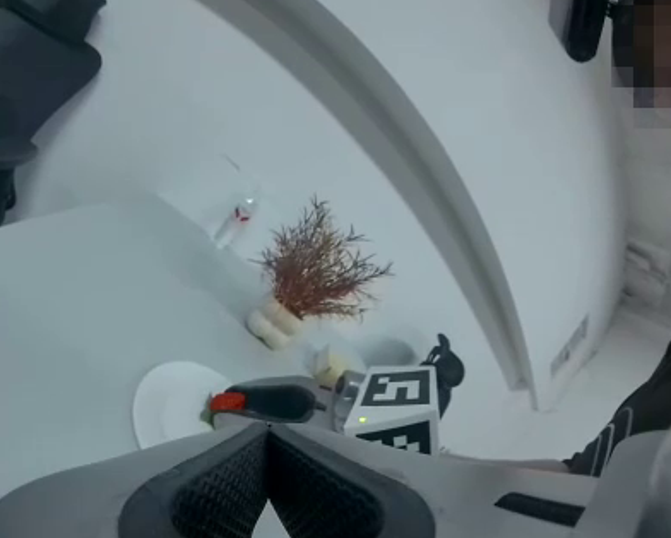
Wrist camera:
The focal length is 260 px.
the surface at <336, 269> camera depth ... 45.6 cm
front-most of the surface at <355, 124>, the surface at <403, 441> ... The surface at <403, 441>
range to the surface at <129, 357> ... 17.7 cm
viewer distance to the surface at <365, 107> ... 84.2 cm
